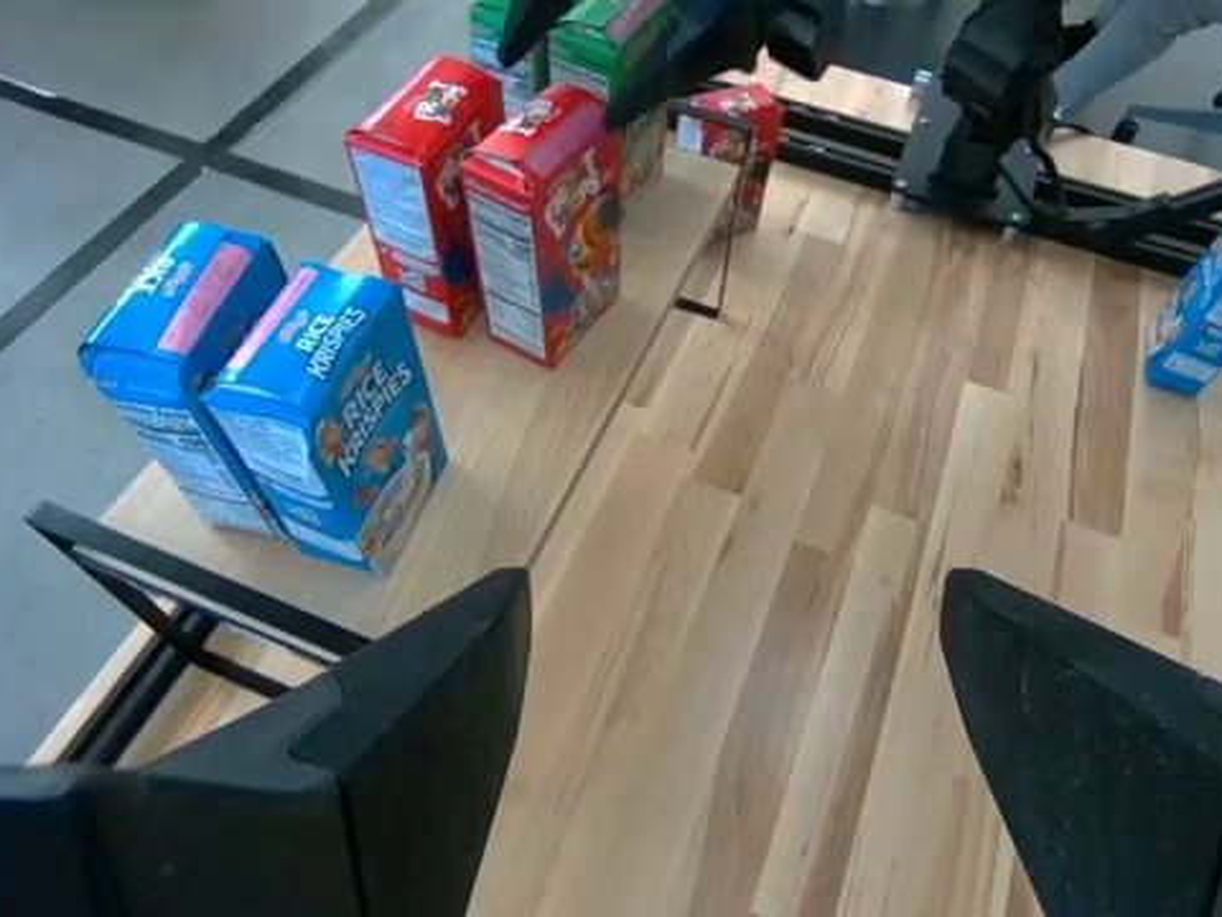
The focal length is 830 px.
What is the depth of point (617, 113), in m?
0.361
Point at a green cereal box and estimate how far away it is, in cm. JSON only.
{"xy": [602, 39], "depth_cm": 42.0}
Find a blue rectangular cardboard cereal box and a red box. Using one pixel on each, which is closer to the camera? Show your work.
Blue rectangular cardboard cereal box: pixel (166, 334), depth ≈ 29.3 cm
Red box: pixel (546, 166), depth ≈ 36.0 cm
Depths: 29.3 < 36.0
Closer: blue rectangular cardboard cereal box
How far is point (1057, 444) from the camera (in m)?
0.636
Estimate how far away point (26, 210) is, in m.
1.852
